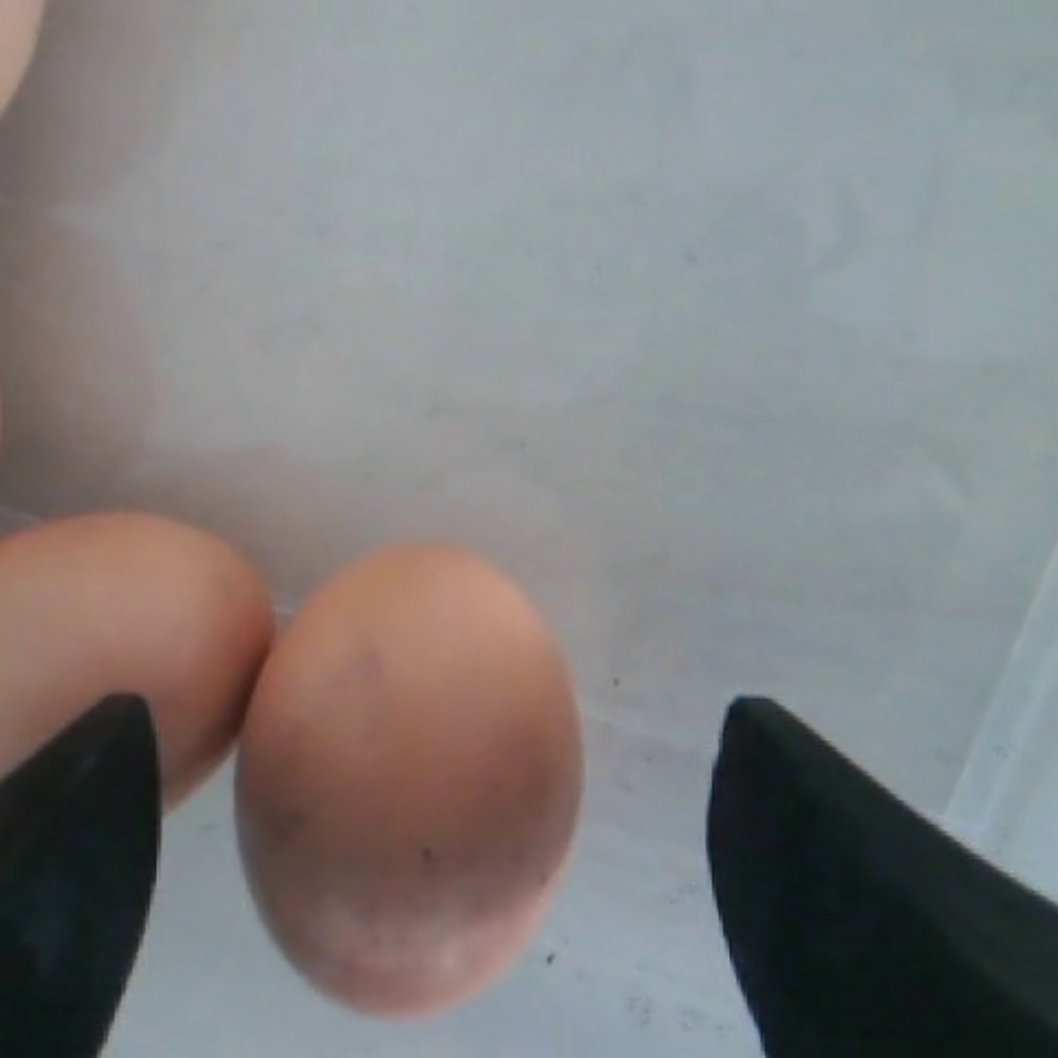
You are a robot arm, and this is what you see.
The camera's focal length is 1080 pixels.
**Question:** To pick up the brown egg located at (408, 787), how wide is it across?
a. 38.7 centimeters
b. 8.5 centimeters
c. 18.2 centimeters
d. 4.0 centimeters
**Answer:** d. 4.0 centimeters

